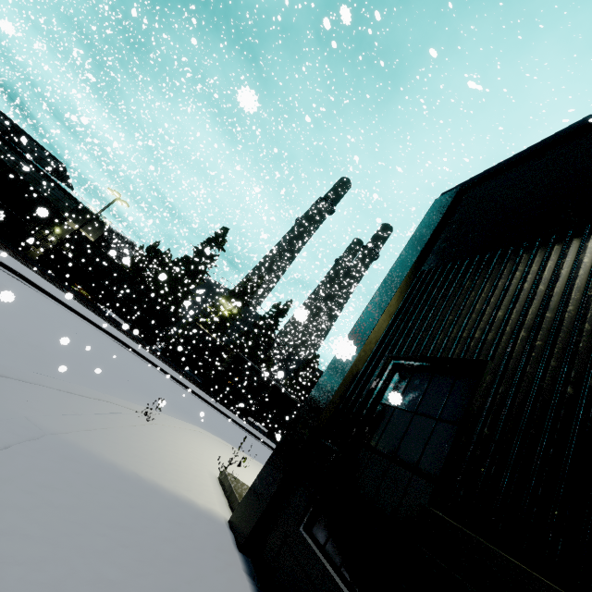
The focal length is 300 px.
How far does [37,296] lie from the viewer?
42.4 ft

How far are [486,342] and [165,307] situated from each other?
31971 millimetres

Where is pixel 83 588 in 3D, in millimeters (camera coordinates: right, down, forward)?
(-1336, 1842, 1862)

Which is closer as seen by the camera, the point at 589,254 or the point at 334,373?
the point at 589,254

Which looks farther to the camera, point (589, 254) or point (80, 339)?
point (80, 339)

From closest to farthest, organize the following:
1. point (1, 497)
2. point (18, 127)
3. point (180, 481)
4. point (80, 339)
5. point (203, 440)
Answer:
point (1, 497) → point (180, 481) → point (203, 440) → point (80, 339) → point (18, 127)

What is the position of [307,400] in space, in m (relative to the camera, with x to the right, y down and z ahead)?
(0.20, 1.79, 5.05)

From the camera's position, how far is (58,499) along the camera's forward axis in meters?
2.38

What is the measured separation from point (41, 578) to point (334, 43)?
9.51 metres

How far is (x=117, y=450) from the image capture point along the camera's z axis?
3.95 m

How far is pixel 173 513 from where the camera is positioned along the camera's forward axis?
3436 millimetres

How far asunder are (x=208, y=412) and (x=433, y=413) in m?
17.9

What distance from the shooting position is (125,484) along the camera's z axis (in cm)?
330

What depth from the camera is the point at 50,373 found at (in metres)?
5.71

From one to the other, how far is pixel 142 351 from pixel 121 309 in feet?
29.3

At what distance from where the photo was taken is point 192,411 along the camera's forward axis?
14352mm

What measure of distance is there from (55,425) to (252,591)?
2843mm

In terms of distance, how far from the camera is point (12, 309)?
8023 millimetres

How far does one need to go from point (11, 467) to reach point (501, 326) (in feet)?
15.7

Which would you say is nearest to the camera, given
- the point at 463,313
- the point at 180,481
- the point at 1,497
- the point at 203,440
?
the point at 1,497

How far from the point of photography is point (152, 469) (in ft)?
13.6

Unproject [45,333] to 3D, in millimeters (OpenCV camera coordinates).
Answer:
(-6908, 1034, 8172)
